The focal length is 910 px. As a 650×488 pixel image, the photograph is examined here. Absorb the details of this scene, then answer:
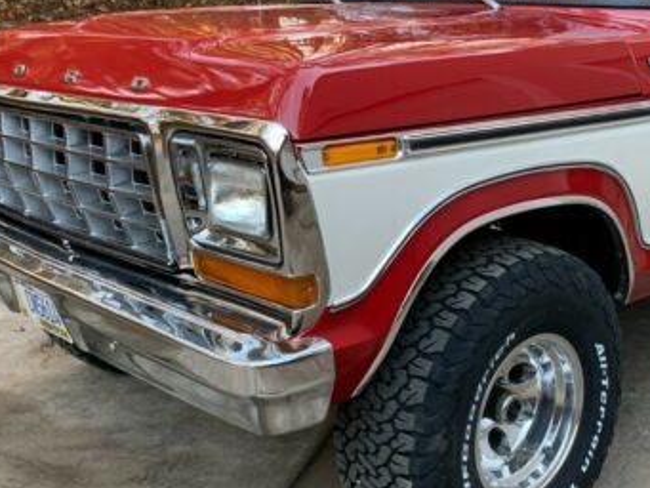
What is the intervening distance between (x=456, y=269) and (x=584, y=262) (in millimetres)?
555

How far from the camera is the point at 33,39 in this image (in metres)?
2.66

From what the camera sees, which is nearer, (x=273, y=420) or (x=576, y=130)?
(x=273, y=420)

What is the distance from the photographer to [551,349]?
97.7 inches

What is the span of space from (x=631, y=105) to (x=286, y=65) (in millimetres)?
1117

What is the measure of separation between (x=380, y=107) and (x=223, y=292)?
57cm

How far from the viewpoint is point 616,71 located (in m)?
2.46

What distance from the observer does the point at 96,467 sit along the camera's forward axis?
3091mm

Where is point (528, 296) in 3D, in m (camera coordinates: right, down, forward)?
(0.51, 0.13, 2.27)

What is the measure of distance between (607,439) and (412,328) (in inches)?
32.5

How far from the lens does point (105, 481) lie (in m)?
3.01

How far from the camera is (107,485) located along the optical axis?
118 inches

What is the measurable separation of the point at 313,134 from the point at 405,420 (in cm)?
73

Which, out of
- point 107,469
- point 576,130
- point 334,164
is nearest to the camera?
point 334,164

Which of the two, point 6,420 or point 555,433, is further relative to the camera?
point 6,420

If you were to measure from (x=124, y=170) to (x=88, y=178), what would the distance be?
156mm

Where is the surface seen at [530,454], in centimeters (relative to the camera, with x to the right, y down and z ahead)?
(58, 59, 254)

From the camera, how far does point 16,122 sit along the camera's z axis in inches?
107

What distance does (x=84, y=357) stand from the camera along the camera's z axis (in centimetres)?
359

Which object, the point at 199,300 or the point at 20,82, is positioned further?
the point at 20,82

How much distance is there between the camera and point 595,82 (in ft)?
7.88

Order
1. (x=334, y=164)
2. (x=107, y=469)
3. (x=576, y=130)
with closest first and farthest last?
(x=334, y=164) < (x=576, y=130) < (x=107, y=469)

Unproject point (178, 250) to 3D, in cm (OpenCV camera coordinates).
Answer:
(-35, 1, 222)
